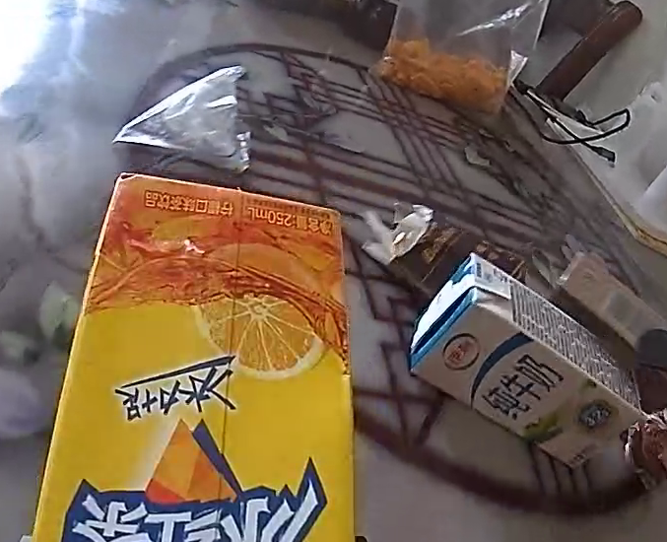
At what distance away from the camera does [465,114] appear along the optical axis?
1.960 ft

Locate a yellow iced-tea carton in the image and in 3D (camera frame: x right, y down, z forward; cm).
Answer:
(194, 488), at (-2.2, 3.5, 9.2)

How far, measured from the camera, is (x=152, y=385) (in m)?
0.103

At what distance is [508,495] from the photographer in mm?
258

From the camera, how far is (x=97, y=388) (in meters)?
0.099

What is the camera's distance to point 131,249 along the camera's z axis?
123 millimetres

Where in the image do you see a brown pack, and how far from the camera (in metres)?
(431,251), 0.331 metres

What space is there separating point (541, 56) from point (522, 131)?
36.3 cm

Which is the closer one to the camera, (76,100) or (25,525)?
(25,525)

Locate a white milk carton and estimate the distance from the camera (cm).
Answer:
[519, 370], 26.6 cm

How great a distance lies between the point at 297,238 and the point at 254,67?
1.159ft

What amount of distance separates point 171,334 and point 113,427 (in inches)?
0.88

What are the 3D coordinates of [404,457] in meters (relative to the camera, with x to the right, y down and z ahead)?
(0.031, 0.076, 0.244)

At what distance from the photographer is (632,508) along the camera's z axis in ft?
0.985

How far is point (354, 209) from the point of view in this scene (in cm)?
36.0

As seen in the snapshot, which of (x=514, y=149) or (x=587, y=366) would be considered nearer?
(x=587, y=366)

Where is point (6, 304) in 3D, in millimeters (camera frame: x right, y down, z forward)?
(-123, 9, 207)

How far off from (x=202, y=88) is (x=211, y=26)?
219mm

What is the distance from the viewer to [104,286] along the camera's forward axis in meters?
0.114

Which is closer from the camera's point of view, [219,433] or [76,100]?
[219,433]

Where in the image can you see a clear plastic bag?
(194, 118)
